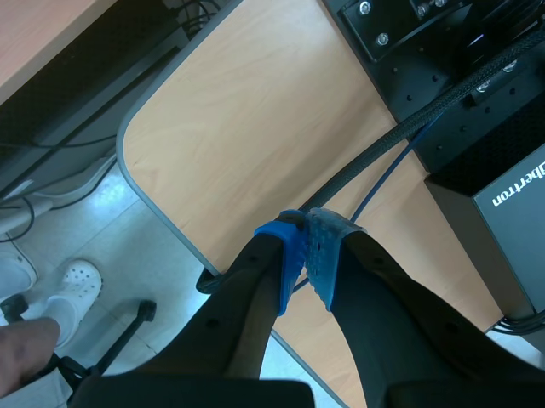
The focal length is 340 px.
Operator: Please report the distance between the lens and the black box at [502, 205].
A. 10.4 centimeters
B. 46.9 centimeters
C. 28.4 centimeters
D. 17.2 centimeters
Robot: C.
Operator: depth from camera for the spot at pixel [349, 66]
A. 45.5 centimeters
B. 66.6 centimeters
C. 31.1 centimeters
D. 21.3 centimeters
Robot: C.
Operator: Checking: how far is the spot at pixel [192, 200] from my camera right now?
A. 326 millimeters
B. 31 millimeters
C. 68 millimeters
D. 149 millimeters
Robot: A.
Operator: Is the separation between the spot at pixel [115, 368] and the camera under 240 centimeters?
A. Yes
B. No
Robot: A.
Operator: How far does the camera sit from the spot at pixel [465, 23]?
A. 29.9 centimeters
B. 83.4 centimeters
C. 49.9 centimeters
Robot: A.
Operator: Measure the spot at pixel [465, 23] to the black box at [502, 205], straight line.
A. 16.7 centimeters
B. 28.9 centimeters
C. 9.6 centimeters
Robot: A.
